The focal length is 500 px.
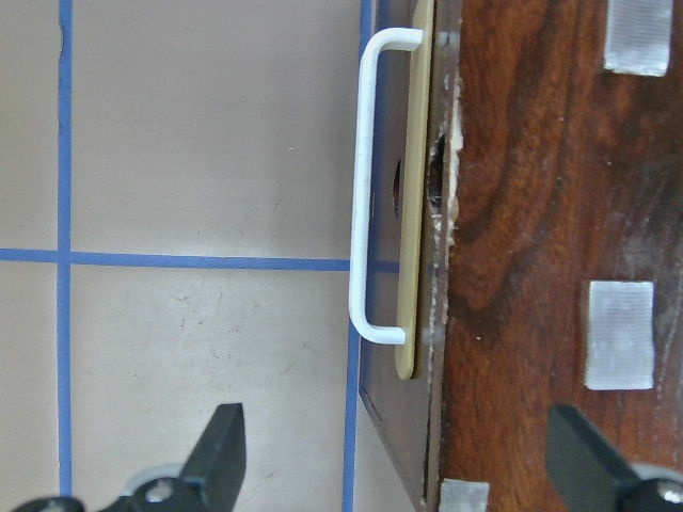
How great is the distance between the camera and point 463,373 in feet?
0.76

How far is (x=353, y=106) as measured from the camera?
0.42m

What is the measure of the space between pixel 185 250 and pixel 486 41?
295 mm

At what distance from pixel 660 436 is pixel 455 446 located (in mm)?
106

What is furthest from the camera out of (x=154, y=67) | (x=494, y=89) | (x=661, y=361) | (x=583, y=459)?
(x=154, y=67)

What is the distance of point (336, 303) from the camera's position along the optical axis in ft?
1.43

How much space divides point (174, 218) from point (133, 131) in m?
0.08

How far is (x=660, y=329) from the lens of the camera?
9.55 inches

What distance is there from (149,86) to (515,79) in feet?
0.99

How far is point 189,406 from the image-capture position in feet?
1.41

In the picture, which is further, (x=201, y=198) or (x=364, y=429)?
(x=364, y=429)

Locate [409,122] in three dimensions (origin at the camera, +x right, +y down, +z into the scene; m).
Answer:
(0.032, -0.073, 0.275)

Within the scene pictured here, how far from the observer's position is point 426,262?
251mm

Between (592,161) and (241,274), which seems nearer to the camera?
(592,161)

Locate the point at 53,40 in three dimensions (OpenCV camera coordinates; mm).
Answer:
(-234, -170, 391)

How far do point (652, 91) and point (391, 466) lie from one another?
0.37 meters

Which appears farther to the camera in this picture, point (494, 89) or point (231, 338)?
point (231, 338)

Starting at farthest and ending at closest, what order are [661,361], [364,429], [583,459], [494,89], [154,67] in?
1. [364,429]
2. [154,67]
3. [661,361]
4. [494,89]
5. [583,459]

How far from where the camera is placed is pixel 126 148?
1.330ft

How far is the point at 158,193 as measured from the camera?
16.20 inches

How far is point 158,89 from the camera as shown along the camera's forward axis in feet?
1.32

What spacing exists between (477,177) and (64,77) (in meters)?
0.35

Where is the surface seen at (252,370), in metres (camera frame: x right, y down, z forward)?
(-0.085, 0.101, 0.434)
